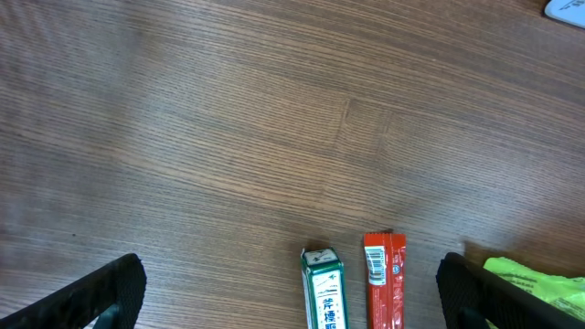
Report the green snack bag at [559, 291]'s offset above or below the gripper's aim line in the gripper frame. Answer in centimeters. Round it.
down by 14 cm
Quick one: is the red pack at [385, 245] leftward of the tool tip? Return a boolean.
false
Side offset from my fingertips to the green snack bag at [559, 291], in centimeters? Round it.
right by 24 cm
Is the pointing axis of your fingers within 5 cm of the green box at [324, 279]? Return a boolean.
false
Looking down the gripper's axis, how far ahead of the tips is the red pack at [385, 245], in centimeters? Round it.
12 cm
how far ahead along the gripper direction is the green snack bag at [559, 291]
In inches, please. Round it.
5 in
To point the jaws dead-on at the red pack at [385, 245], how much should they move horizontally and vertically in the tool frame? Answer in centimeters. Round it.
right by 8 cm, down by 10 cm
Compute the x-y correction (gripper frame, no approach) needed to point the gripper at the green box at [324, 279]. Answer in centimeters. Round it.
right by 2 cm, down by 10 cm
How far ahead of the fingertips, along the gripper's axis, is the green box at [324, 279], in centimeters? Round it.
9 cm
